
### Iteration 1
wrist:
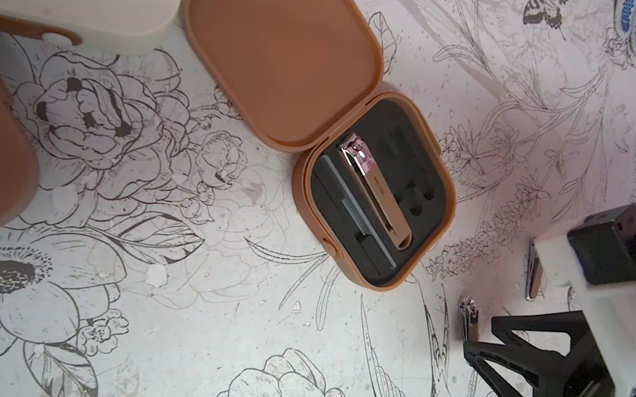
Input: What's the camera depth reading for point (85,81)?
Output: 20.3 cm

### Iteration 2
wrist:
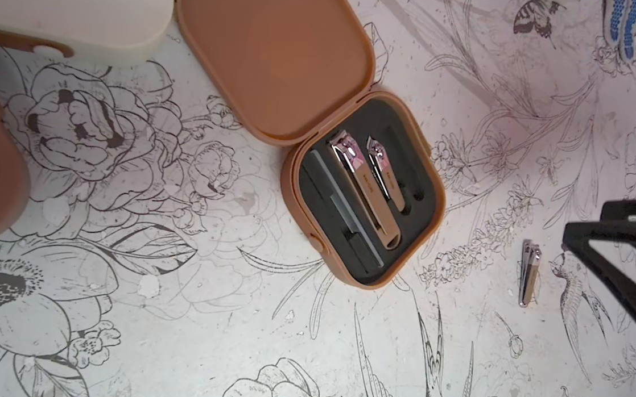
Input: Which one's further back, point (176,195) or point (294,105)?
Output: point (294,105)
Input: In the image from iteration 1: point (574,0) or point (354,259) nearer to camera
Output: point (354,259)
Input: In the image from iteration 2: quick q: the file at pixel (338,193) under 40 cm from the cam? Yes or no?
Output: yes

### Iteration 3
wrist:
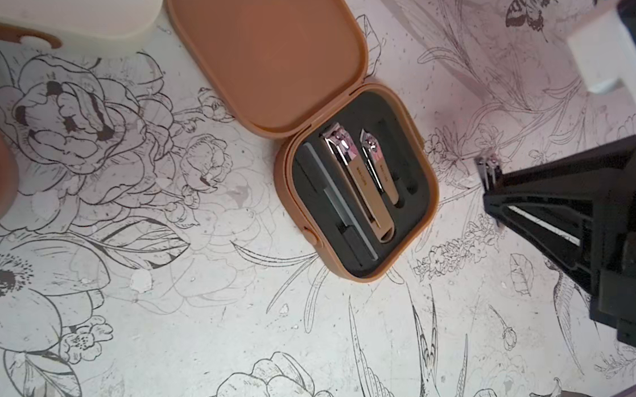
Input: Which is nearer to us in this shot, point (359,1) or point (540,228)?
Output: point (540,228)
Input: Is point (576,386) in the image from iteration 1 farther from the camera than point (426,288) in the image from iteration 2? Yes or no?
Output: no
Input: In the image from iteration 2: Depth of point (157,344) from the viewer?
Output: 21.1 cm
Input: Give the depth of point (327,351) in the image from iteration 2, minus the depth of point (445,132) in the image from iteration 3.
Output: -6.4 cm
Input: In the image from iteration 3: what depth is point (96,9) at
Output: 18.8 cm
